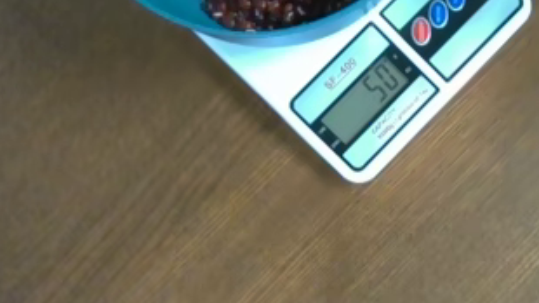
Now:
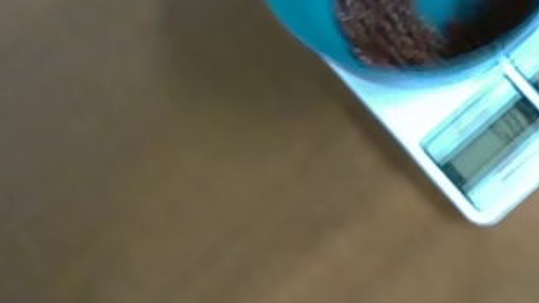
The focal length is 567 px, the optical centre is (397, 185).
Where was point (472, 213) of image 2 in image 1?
[347, 172]
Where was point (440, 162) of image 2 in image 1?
[313, 121]
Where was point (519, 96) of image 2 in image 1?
[389, 47]
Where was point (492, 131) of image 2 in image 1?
[365, 85]
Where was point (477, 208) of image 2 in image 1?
[353, 166]
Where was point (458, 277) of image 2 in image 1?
[340, 239]
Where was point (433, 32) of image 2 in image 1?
out of view
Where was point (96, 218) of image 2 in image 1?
out of view
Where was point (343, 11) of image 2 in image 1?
out of view
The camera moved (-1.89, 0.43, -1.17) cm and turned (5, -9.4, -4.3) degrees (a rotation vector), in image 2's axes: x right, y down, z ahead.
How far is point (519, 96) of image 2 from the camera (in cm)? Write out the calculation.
Same point in image 1: (389, 47)
Lens distortion: small
Corrected for the turn = (389, 47) rotated by (-5, 9.4, 4.3) degrees = (491, 100)
Parallax in x = 491 - 519 = -28 px
Pixels from centre = 491 - 397 = 94 px
Depth = (focal length * move right - pixels from centre * move ahead) / parallax = (567 * (-1.89) - 94 * (-1.17)) / (-28) = (-1071.63 - (-109.98)) / (-28) = -961.65 / (-28) = 34.3 cm
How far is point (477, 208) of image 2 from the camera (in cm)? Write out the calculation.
Same point in image 1: (353, 166)
Lens distortion: small
Corrected for the turn = (353, 166) rotated by (-5, 9.4, 4.3) degrees = (446, 216)
Parallax in x = 446 - 477 = -31 px
Pixels from centre = 446 - 397 = 49 px
Depth = (focal length * move right - pixels from centre * move ahead) / parallax = (567 * (-1.89) - 49 * (-1.17)) / (-31) = (-1071.63 - (-57.33)) / (-31) = -1014.3 / (-31) = 32.7 cm
